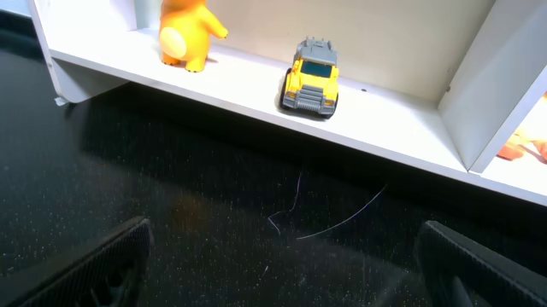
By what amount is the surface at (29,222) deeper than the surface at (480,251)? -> ~7.2 inches
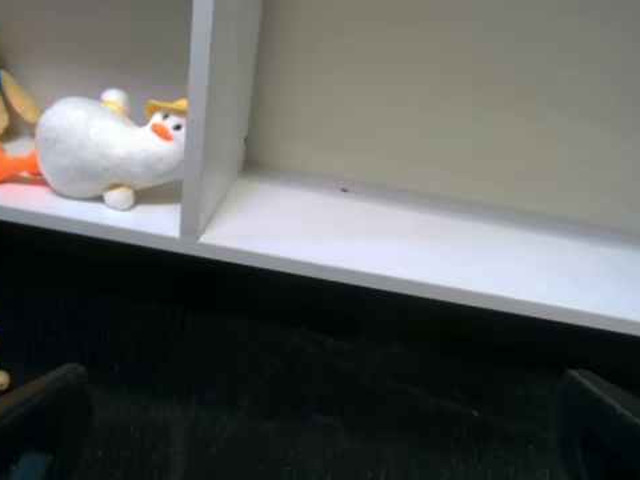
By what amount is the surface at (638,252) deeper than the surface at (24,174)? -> ~5.1 inches
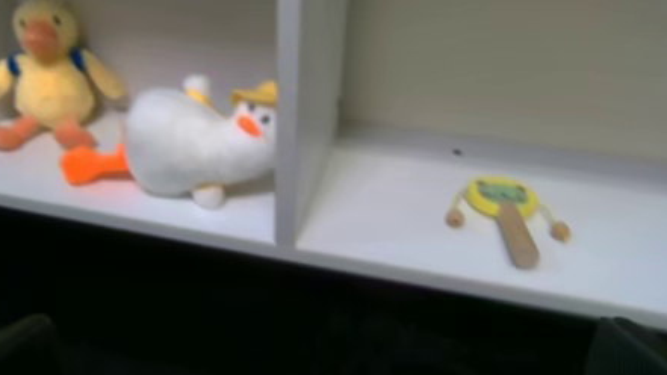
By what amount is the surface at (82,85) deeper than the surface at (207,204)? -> ~3.0 inches
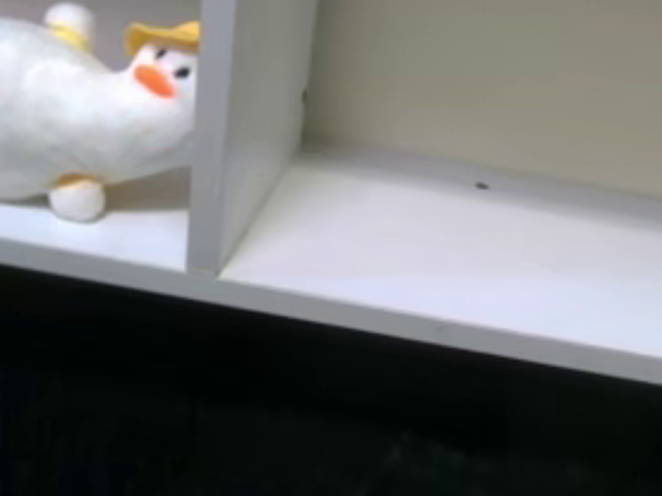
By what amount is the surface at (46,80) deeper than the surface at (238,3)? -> ~2.1 inches
